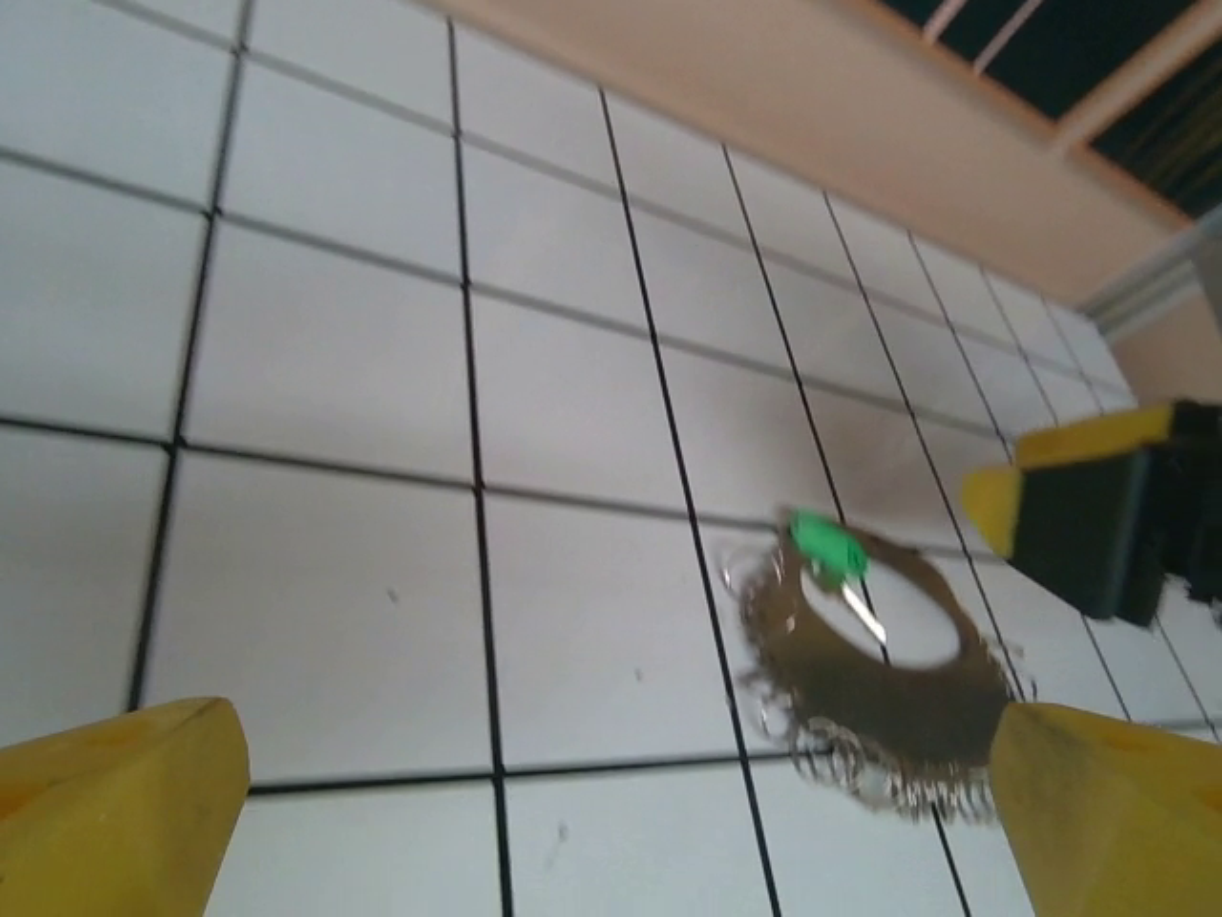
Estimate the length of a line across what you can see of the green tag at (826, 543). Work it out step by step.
Real size: about 4.6 cm
Endpoints: (795, 512), (861, 578)
Size in pixels = sqrt((861 - 795)^2 + (578 - 512)^2) = 93 px
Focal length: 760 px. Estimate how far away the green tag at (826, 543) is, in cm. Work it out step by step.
Depth = focal length * real size / size in pixels = 760 * 4.6 / 93 = 37.6 cm
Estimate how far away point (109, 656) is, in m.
0.19
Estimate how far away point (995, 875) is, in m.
0.32
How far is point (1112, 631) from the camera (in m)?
0.48
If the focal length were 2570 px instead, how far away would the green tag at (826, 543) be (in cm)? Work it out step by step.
Depth = focal length * real size / size in pixels = 2570 * 4.6 / 93 = 127.1 cm
